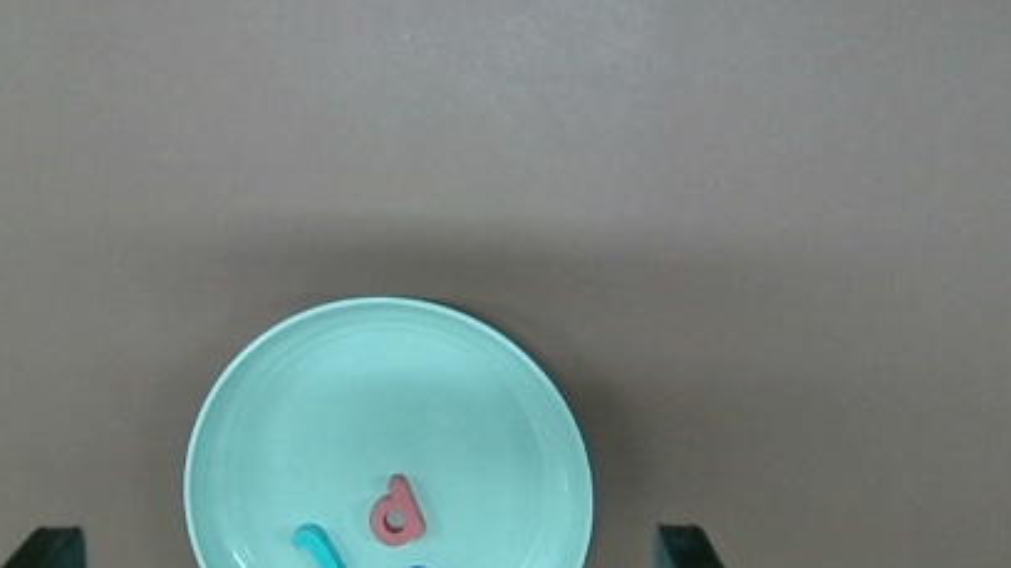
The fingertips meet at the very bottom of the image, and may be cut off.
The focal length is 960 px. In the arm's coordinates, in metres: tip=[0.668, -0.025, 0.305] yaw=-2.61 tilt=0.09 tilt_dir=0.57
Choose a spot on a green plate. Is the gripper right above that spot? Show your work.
Green plate: pixel (367, 390)
Going straight down, the gripper lands at: (471, 251)
Offset right in the image: about -0.052 m
Offset up in the image: about -0.068 m
Image right, in the arm's axes = (cos(yaw), sin(yaw)) = (cos(-2.61), sin(-2.61)) = (-0.862, -0.507)
Image up, in the arm's axes = (-sin(yaw), cos(yaw)) = (0.507, -0.862)
Move = offset right * image right + offset up * image up = -0.052 * (-0.862, -0.507) + (-0.068) * (0.507, -0.862) = (0.010, 0.085) m
Goal = tip + move = (0.668, -0.025) + (0.010, 0.085) = (0.678, 0.060) m
Length of the move = sqrt(0.010^2 + 0.085^2) = 0.086 m
Lined up (within 0.02 m)? 0.086 >= 0.02, so no
